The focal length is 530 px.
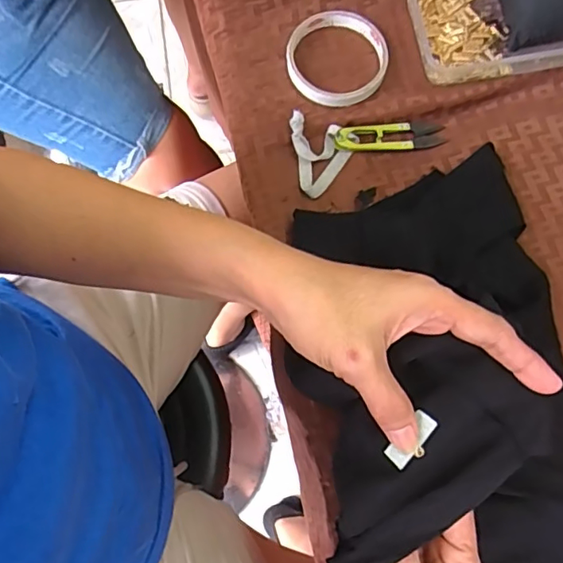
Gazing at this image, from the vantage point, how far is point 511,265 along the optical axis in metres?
0.420

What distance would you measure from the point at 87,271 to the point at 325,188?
0.204m

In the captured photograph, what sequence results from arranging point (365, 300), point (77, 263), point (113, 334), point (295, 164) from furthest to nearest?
point (113, 334) → point (295, 164) → point (77, 263) → point (365, 300)

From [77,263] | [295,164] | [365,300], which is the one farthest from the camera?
[295,164]

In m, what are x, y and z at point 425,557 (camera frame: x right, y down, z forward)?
(0.083, 0.161, 0.303)

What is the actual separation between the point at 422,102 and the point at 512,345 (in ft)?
0.852

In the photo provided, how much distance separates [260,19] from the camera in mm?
472

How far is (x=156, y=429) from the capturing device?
47.8 centimetres

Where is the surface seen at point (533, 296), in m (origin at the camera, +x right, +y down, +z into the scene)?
(0.197, 0.012, 0.418)

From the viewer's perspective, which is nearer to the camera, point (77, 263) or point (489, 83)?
point (77, 263)

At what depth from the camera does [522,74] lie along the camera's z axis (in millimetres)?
470

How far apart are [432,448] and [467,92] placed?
0.319m

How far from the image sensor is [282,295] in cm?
26.9

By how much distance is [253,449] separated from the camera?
3.336 feet

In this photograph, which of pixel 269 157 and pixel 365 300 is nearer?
pixel 365 300

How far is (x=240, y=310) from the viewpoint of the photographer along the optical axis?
856 mm

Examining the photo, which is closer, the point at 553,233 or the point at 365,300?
the point at 365,300

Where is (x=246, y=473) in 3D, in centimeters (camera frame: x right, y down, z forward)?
(-6.9, 37.4, 100.9)

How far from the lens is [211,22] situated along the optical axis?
0.479 m

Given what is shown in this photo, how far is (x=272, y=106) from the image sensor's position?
17.98 inches

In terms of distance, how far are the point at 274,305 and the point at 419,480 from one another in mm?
122

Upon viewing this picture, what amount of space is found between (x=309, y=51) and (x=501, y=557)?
429mm

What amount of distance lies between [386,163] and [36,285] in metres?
0.327
